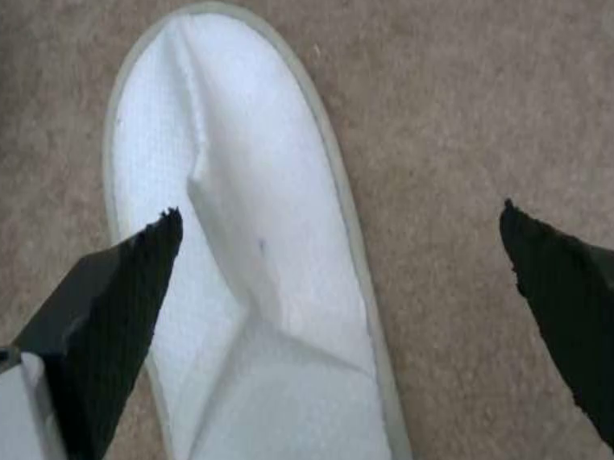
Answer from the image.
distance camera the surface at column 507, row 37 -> 0.187 m
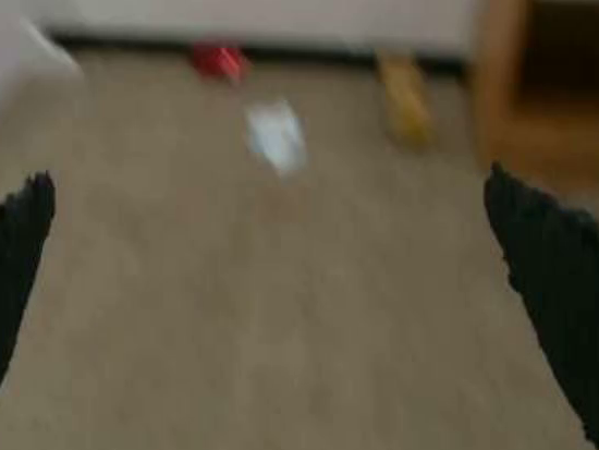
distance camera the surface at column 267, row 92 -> 1.223 m
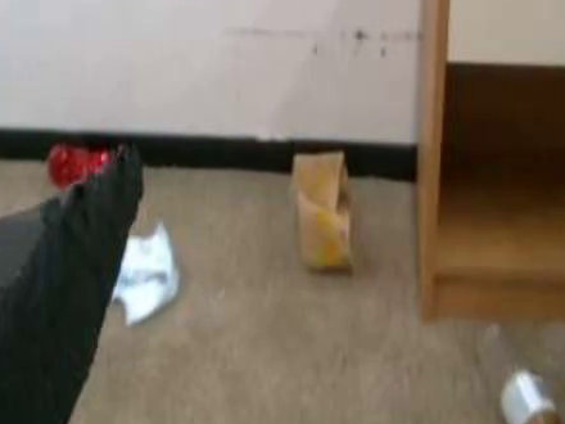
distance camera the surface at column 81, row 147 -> 1.166 m
